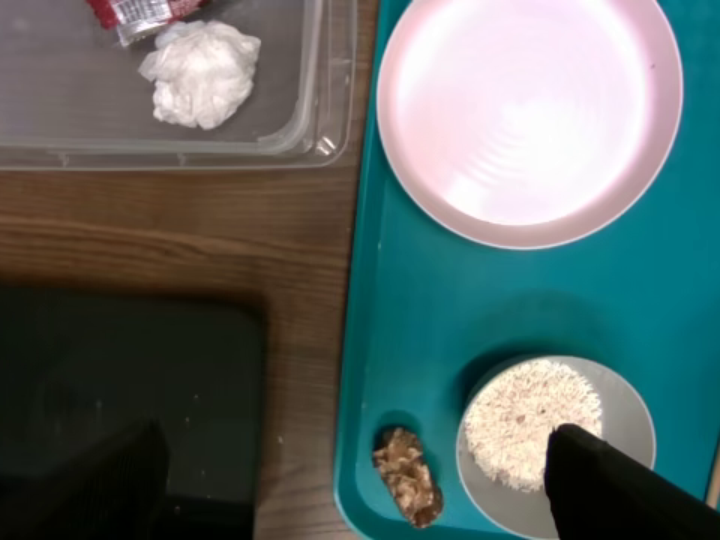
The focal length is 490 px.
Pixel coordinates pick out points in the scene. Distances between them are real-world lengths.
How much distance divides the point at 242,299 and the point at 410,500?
182 millimetres

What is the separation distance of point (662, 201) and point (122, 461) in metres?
0.352

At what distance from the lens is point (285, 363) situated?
352mm

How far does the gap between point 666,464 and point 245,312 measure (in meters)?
0.318

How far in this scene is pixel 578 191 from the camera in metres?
0.323

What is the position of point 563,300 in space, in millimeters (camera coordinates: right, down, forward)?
(139, 21, 334)

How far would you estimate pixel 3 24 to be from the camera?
1.098 feet

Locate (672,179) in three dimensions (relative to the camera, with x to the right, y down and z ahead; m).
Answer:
(0.207, -0.060, 0.322)

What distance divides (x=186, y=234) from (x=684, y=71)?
0.351 m

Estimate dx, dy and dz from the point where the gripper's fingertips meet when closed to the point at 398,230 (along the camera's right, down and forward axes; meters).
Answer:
(0.027, -0.061, 0.241)

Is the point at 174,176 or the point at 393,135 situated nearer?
the point at 393,135

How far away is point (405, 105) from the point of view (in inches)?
12.59

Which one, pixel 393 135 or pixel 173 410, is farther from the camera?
pixel 173 410

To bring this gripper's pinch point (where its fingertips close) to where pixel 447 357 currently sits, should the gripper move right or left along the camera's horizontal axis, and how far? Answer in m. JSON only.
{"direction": "right", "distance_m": 0.063}

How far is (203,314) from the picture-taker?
1.144ft

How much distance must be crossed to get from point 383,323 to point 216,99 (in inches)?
7.19

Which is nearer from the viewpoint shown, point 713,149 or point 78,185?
point 713,149

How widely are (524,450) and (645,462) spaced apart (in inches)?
2.84

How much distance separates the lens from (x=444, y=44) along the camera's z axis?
1.040 feet

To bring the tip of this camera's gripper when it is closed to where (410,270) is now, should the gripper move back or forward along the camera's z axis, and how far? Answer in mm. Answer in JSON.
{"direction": "forward", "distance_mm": 243}

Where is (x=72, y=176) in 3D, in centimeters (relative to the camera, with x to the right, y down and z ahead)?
(-20.5, -6.7, 34.5)

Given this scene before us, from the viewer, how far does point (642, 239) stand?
0.327 meters

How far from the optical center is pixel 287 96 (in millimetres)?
329

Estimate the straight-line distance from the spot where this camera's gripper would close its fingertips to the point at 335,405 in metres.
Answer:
0.267

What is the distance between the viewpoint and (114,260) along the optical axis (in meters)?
0.350
